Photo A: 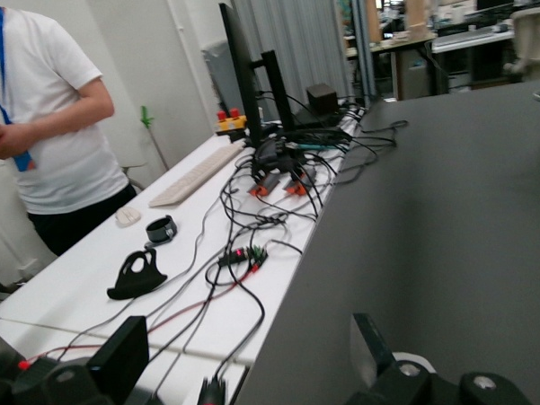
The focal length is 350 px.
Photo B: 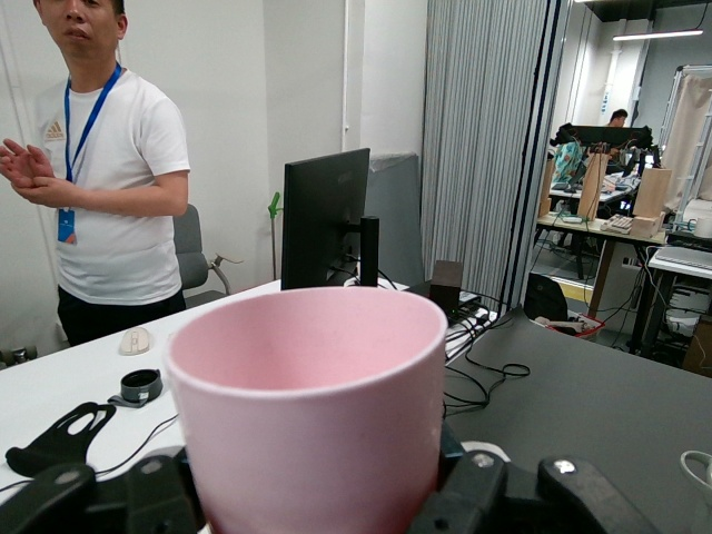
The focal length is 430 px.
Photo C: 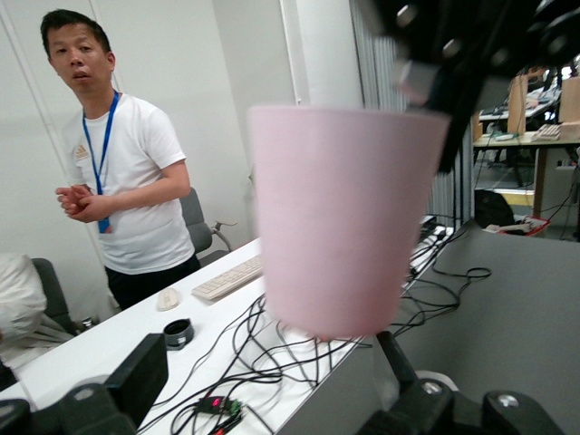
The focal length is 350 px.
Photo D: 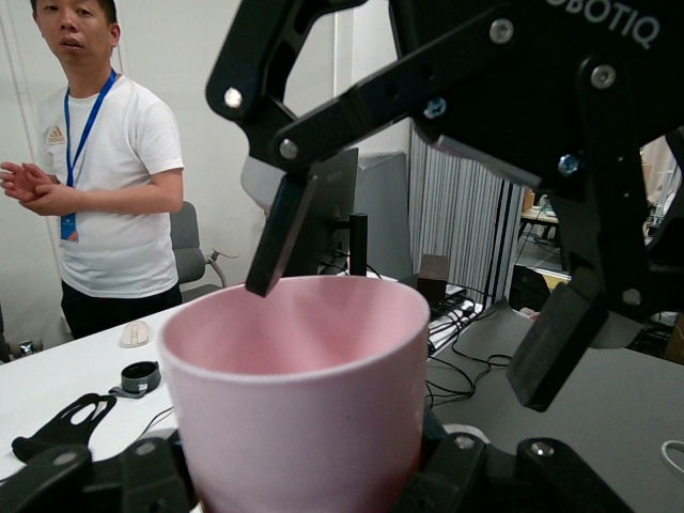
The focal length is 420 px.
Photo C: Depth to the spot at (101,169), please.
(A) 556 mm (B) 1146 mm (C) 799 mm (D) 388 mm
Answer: B
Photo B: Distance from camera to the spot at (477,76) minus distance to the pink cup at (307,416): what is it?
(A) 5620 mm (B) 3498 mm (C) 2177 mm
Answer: C
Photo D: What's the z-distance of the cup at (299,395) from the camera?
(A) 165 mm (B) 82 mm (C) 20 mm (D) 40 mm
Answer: B
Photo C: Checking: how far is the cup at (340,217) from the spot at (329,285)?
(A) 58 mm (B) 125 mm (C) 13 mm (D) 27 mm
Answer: D
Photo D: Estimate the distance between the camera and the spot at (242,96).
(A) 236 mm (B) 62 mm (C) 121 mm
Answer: C
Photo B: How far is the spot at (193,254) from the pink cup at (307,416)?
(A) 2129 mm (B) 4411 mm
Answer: A
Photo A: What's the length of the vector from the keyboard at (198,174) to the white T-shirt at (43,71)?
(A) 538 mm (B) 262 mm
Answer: A
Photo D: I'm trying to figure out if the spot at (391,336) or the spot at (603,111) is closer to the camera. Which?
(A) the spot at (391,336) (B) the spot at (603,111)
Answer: B
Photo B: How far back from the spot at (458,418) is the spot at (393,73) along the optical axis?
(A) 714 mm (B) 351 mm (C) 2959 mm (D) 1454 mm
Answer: D
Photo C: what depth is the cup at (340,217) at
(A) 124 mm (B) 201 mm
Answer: A
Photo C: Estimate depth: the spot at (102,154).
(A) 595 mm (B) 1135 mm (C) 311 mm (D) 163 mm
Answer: B
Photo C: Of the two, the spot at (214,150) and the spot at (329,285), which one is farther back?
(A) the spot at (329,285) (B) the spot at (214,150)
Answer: B
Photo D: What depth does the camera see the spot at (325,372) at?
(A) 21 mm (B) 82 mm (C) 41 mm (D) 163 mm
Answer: B
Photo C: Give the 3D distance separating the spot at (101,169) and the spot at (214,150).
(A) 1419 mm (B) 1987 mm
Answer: A
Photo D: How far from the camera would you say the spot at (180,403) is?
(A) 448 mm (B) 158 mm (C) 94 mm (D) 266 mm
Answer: C
